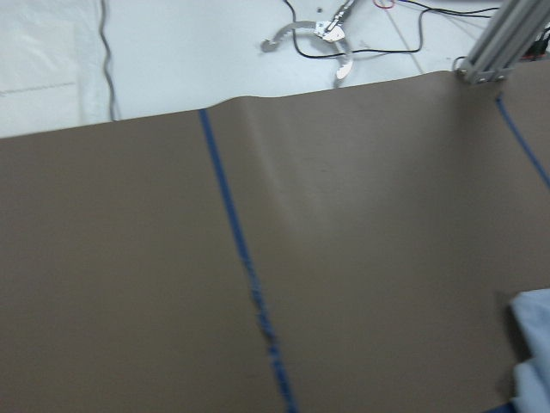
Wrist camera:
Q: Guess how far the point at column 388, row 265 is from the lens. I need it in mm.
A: 430 mm
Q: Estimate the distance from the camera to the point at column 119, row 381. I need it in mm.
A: 357 mm
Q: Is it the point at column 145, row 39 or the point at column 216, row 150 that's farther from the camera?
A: the point at column 145, row 39
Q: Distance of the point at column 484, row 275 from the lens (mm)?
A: 435 mm
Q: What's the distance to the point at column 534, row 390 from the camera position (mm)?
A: 383 mm
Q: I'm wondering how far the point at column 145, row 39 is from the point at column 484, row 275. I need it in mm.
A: 622 mm
